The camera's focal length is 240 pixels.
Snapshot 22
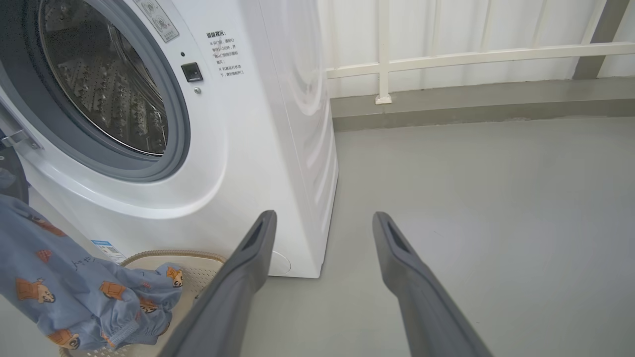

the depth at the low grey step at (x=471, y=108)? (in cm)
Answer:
about 97.0 cm
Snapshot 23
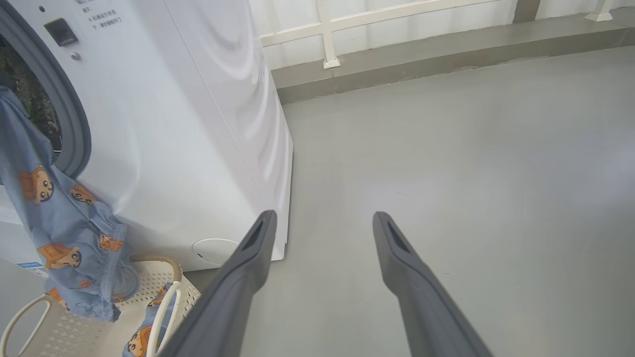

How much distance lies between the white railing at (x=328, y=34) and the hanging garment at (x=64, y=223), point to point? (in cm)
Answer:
about 106.3 cm
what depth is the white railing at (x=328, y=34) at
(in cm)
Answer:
about 100.3 cm
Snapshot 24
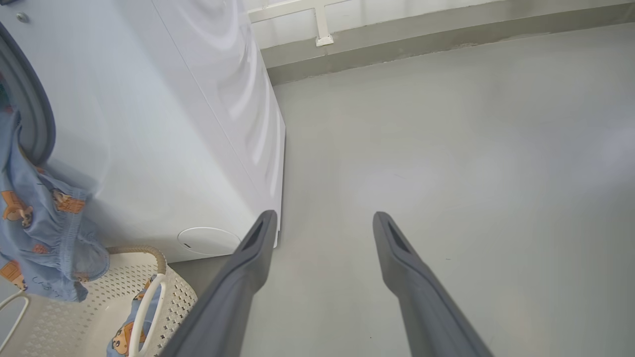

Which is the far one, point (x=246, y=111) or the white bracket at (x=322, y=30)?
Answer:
the white bracket at (x=322, y=30)
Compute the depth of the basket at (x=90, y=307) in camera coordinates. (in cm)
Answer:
about 47.3 cm
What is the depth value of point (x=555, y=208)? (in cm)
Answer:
about 43.9 cm
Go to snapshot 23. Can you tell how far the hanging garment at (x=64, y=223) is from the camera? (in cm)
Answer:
about 32.2 cm
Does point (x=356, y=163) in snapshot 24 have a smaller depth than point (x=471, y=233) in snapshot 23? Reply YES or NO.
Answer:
NO
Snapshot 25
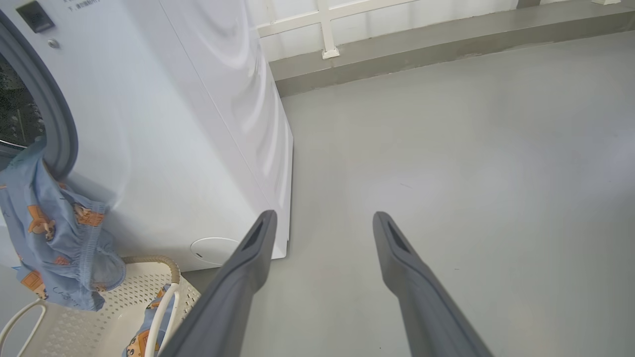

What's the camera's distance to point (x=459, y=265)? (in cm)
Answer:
about 42.7 cm
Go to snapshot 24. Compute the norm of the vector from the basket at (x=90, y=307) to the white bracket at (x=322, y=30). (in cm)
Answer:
about 114.6 cm
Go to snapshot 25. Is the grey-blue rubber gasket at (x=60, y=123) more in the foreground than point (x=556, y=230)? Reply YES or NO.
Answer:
YES
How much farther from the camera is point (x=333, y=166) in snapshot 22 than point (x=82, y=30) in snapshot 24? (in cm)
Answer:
55.2 cm
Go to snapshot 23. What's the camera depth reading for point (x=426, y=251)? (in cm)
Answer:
about 48.0 cm
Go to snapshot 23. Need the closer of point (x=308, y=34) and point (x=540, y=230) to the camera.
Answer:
point (x=540, y=230)
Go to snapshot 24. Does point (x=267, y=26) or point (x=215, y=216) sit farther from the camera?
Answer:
point (x=267, y=26)
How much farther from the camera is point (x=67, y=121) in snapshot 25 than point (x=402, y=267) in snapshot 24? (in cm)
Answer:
19.3 cm
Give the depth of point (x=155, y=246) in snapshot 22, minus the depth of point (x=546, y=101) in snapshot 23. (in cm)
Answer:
-16.5 cm
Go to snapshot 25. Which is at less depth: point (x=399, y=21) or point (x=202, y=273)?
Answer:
point (x=202, y=273)
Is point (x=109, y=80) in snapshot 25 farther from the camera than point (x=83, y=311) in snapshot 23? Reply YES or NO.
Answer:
NO
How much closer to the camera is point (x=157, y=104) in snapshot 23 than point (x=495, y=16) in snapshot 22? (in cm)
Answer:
65.5 cm
